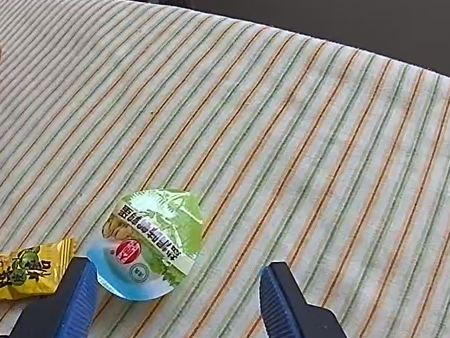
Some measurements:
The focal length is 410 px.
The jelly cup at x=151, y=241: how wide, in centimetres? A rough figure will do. 5 centimetres
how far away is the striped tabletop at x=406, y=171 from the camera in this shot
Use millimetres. 158 millimetres
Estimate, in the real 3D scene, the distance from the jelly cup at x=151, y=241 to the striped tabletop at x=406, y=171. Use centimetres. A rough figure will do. 11 centimetres
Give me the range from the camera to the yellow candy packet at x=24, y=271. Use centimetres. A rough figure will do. 17 centimetres
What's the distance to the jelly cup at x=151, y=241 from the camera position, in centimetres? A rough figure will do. 15 centimetres
